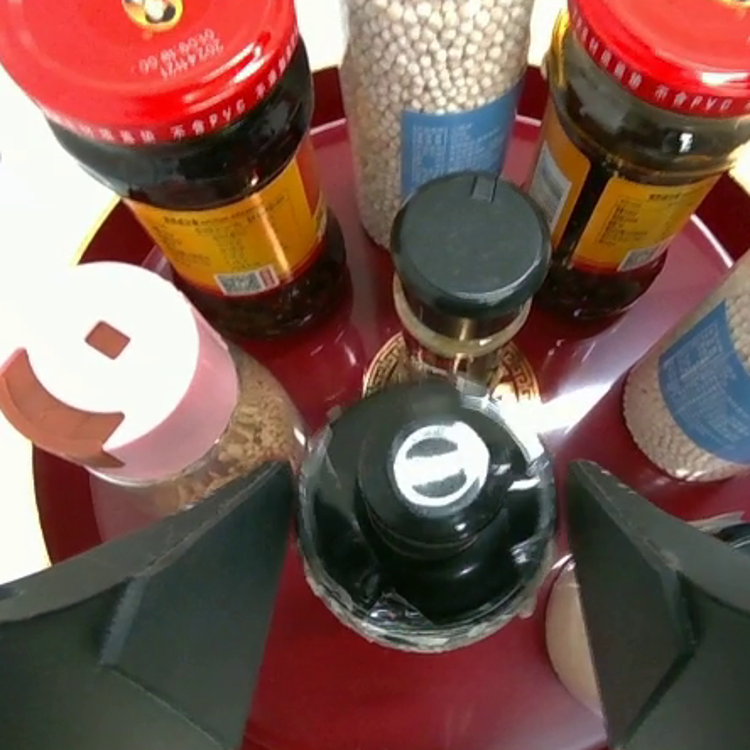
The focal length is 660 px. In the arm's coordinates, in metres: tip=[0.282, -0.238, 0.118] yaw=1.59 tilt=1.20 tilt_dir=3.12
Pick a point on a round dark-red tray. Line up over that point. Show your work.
Round dark-red tray: at (355, 718)
Where the gripper would land: (426, 476)
Gap right in the image: about -0.019 m
Gap up in the image: about -0.064 m
Image right, in the arm's axes = (cos(yaw), sin(yaw)) = (cos(1.59), sin(1.59)) = (-0.019, 1.000)
Image up, in the arm's axes = (-sin(yaw), cos(yaw)) = (-1.000, -0.019)
Move = gap right * image right + gap up * image up = -0.019 * (-0.019, 1.000) + (-0.064) * (-1.000, -0.019) = (0.064, -0.018) m
New position = tip + move = (0.282, -0.238) + (0.064, -0.018) = (0.346, -0.256) m
Distance to move = sqrt(0.064^2 + (-0.018)^2) = 0.066 m
Lined up before moving (within 0.02 m)? 0.066 >= 0.02, so no
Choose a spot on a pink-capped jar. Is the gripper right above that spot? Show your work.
Pink-capped jar: at (124, 384)
Where the gripper would land: (426, 476)
Gap right in the image: about -0.068 m
Gap up in the image: about 0.019 m
Image right, in the arm's axes = (cos(yaw), sin(yaw)) = (cos(1.59), sin(1.59)) = (-0.019, 1.000)
Image up, in the arm's axes = (-sin(yaw), cos(yaw)) = (-1.000, -0.019)
Move = gap right * image right + gap up * image up = -0.068 * (-0.019, 1.000) + 0.019 * (-1.000, -0.019) = (-0.018, -0.068) m
New position = tip + move = (0.282, -0.238) + (-0.018, -0.068) = (0.264, -0.306) m
Distance to move = sqrt((-0.018)^2 + (-0.068)^2) = 0.070 m
Lined up (within 0.02 m)? 0.070 >= 0.02, so no
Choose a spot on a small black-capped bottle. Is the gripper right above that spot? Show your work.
Small black-capped bottle: at (428, 519)
Where the gripper would land: (426, 476)
Gap right in the image: about -0.001 m
Gap up in the image: about -0.014 m
Image right, in the arm's axes = (cos(yaw), sin(yaw)) = (cos(1.59), sin(1.59)) = (-0.019, 1.000)
Image up, in the arm's axes = (-sin(yaw), cos(yaw)) = (-1.000, -0.019)
Move = gap right * image right + gap up * image up = -0.001 * (-0.019, 1.000) + (-0.014) * (-1.000, -0.019) = (0.014, -0.001) m
New position = tip + move = (0.282, -0.238) + (0.014, -0.001) = (0.296, -0.239) m
Distance to move = sqrt(0.014^2 + (-0.001)^2) = 0.014 m
Lined up (within 0.02 m)? 0.014 < 0.02, so yes
